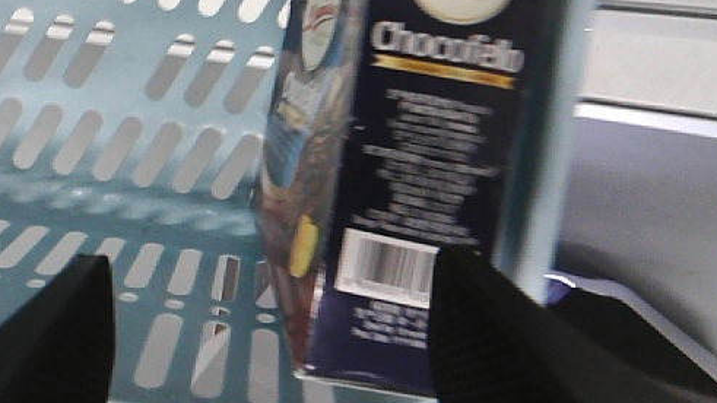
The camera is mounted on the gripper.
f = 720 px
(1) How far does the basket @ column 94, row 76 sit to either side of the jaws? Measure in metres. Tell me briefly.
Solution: From here, 0.074 meters left.
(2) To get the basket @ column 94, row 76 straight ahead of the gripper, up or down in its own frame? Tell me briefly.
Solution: It's down.
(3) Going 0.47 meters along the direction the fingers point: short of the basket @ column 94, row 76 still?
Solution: No
